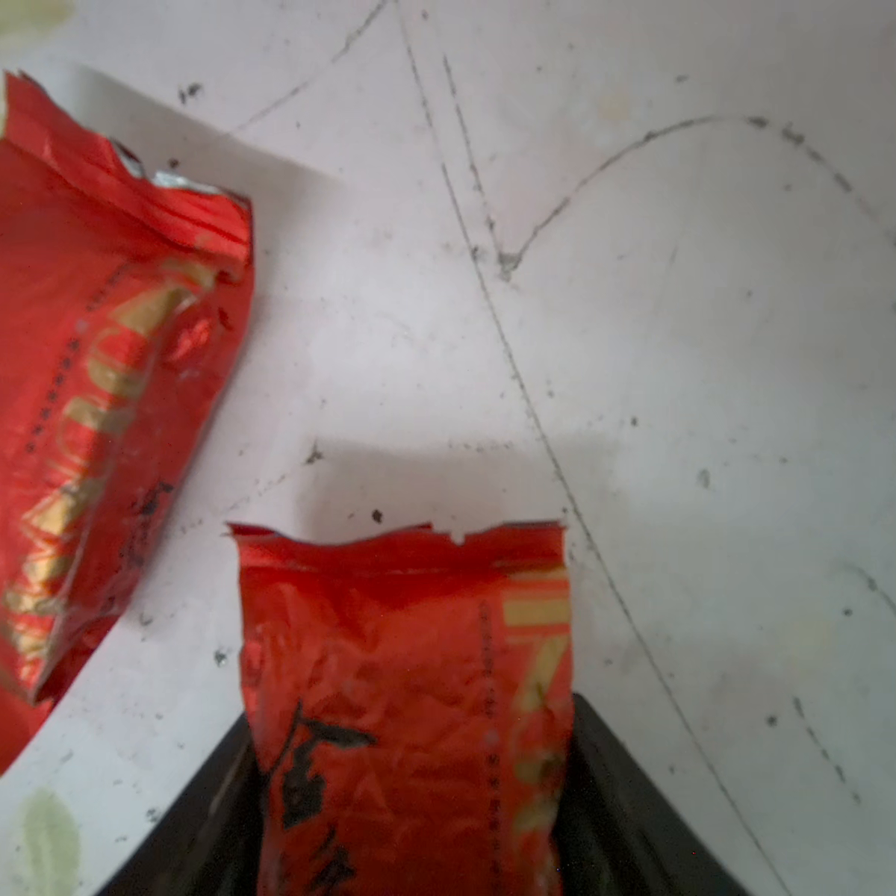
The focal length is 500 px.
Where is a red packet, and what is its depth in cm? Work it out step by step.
Position in the image: (404, 632)
Opposite edges: (246, 711), (572, 709)
Size in the image = √((572 − 246)² + (711 − 709)²) = 326 px
True size ≈ 4.9 cm
Depth = focal length × true size ÷ size in the image = 500 × 4.9 ÷ 326 = 7.5 cm
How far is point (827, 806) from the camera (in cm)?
9.4
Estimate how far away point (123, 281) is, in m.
0.08
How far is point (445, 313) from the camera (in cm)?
9.8
